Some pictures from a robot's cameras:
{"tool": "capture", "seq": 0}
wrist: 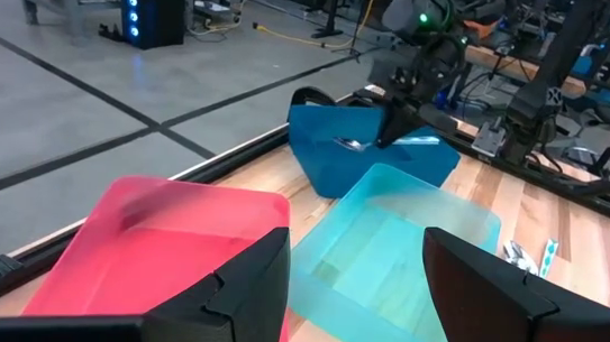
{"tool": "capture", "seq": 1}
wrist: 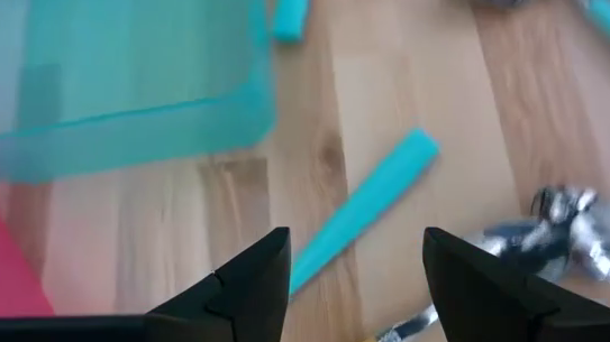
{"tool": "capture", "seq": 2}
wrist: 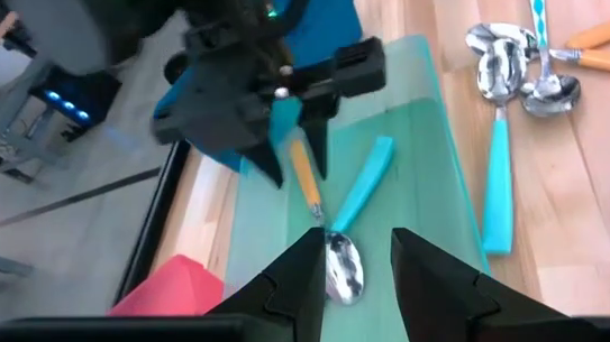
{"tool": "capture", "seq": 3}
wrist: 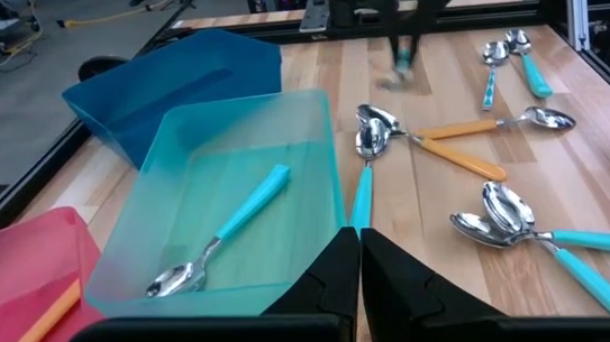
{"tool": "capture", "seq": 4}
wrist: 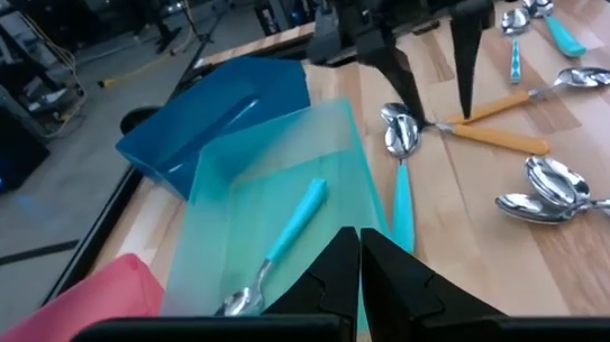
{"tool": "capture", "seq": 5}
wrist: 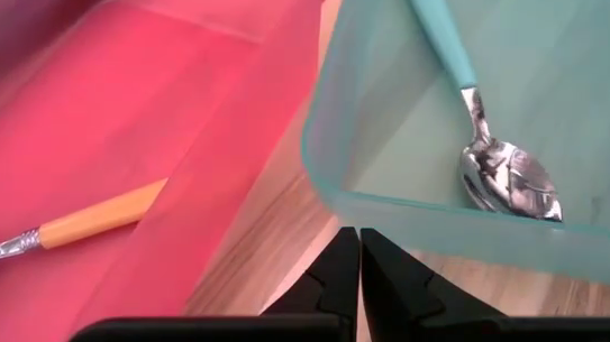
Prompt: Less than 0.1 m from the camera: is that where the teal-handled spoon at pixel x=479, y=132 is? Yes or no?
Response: No

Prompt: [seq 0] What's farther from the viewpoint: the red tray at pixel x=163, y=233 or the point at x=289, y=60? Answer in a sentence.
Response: Given the red tray at pixel x=163, y=233 and the point at x=289, y=60, the farther one from the lens is the point at x=289, y=60.

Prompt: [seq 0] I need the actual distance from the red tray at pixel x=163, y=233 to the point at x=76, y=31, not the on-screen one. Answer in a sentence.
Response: The Euclidean distance from the red tray at pixel x=163, y=233 to the point at x=76, y=31 measures 3.26 m.

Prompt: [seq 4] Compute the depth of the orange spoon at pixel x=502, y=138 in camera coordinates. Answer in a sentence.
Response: The orange spoon at pixel x=502, y=138 lies at roughly 0.37 m from the camera.

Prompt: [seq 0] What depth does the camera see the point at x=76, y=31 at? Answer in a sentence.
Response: The distance between the camera and the point at x=76, y=31 comes out to 2.99 m.

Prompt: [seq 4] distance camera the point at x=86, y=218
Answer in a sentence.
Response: In camera coordinates, the point at x=86, y=218 has a depth of 2.22 m.

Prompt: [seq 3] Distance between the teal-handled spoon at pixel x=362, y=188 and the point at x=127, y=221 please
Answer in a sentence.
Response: The segment joining the teal-handled spoon at pixel x=362, y=188 and the point at x=127, y=221 has a length of 0.22 m.

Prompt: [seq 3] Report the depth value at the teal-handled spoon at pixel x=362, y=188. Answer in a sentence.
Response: The teal-handled spoon at pixel x=362, y=188 sits 0.37 m from the camera.

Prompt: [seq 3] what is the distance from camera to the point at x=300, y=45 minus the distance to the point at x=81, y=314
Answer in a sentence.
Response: Along the optical axis, the point at x=300, y=45 is offset behind the point at x=81, y=314 by 0.37 m.

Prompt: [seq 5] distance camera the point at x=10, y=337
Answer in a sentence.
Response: The distance between the lens and the point at x=10, y=337 is 0.17 m.

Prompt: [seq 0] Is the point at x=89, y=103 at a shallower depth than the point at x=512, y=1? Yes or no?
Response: No

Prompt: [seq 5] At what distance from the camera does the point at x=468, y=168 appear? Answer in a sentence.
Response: The depth of the point at x=468, y=168 is 0.16 m.

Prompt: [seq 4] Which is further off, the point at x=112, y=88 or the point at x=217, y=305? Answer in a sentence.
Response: Given the point at x=112, y=88 and the point at x=217, y=305, the farther one from the lens is the point at x=112, y=88.

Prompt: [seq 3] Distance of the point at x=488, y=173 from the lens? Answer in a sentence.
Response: Along the camera's viewing axis, the point at x=488, y=173 is 0.37 m out.

